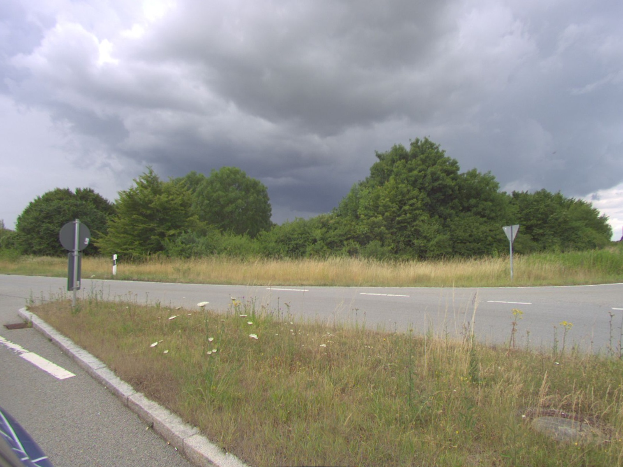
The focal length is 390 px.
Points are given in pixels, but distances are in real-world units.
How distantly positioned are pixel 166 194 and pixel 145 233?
294cm

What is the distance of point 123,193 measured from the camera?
24.8 m

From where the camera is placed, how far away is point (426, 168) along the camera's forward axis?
98.7ft

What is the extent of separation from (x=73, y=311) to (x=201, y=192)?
26434mm

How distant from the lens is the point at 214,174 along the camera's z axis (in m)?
32.9

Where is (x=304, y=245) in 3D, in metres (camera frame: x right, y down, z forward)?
(-0.48, 0.81, 26.95)

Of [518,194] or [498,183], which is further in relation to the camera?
[518,194]

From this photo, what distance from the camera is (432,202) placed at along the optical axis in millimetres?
28990

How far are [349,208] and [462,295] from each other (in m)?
17.9

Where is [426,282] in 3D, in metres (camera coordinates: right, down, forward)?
(4.73, 1.95, 15.97)

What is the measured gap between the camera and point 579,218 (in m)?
34.9

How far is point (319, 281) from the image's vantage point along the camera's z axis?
52.6 feet

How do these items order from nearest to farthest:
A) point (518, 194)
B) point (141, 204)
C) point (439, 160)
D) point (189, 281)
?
point (189, 281) < point (141, 204) < point (439, 160) < point (518, 194)

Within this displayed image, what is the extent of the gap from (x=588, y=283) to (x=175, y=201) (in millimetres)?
24344

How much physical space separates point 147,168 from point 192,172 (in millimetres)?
13010

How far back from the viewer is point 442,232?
27647mm

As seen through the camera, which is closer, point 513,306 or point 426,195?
point 513,306

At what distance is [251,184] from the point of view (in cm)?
3310

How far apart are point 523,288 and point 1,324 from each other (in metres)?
13.9

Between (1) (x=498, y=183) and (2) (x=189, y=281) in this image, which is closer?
(2) (x=189, y=281)

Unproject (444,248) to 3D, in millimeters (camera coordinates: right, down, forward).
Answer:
(9149, 1037, 26633)

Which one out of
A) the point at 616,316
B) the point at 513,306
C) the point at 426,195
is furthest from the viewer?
the point at 426,195

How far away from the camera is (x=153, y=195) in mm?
26976
